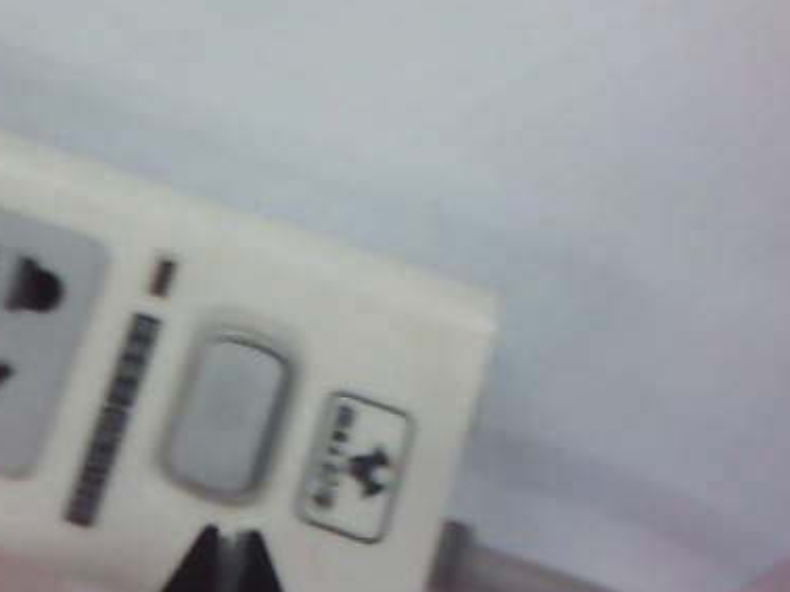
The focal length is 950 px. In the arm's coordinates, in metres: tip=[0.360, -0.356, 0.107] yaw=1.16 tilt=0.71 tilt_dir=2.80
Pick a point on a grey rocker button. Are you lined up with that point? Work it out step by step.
Grey rocker button: pixel (218, 417)
Spot straight below the gripper: (269, 496)
Offset right in the image ~ -0.008 m
Offset up in the image ~ 0.010 m
Image right, in the arm's axes = (cos(yaw), sin(yaw)) = (cos(1.16), sin(1.16)) = (0.399, 0.917)
Image up, in the arm's axes = (-sin(yaw), cos(yaw)) = (-0.917, 0.399)
Move = offset right * image right + offset up * image up = -0.008 * (0.399, 0.917) + 0.010 * (-0.917, 0.399) = (-0.012, -0.003) m
Goal = tip + move = (0.360, -0.356) + (-0.012, -0.003) = (0.348, -0.359) m
Distance to move = sqrt((-0.012)**2 + (-0.003)**2) = 0.012 m
Lined up (within 0.02 m)? 0.012 < 0.02, so yes
